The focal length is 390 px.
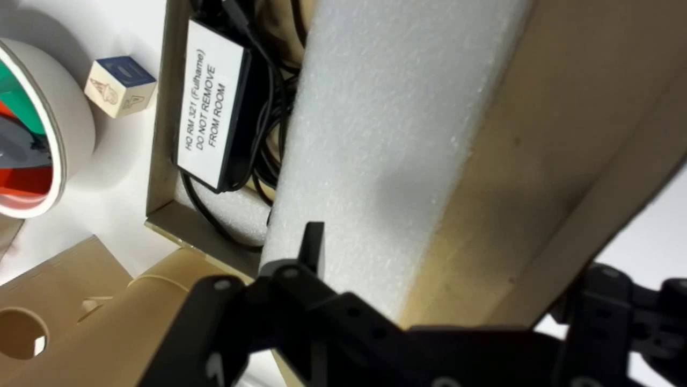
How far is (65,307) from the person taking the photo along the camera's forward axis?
0.35 m

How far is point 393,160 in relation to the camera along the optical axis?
7.65 inches

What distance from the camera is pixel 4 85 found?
278mm

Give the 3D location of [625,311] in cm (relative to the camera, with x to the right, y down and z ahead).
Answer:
(6.6, 2.8, 9.3)

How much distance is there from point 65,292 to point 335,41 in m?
0.34

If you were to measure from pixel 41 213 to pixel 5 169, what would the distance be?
41mm

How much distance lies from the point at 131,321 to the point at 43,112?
0.508 ft

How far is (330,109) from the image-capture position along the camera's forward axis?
0.678 feet

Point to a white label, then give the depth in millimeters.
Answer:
(209,102), 245 millimeters

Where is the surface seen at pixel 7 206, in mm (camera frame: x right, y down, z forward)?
(-281, 9, 327)

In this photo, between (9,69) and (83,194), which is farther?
(83,194)

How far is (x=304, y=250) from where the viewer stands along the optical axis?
13.3cm

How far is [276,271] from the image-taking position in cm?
11.8

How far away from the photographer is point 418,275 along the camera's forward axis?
0.21 metres

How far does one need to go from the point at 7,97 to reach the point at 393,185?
0.920ft

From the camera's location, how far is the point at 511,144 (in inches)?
6.41

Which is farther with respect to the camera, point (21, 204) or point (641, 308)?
point (21, 204)

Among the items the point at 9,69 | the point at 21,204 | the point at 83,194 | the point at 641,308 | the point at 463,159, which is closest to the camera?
the point at 641,308

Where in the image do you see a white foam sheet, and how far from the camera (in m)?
[386, 135], 0.192 m
